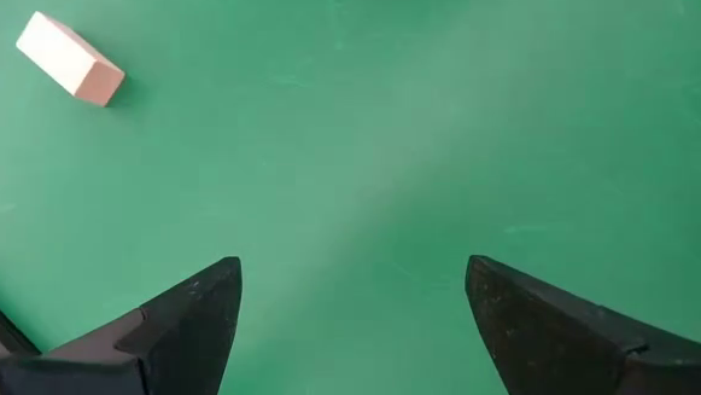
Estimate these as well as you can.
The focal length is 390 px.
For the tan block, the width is 3.3 centimeters.
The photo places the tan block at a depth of 25.3 centimeters.
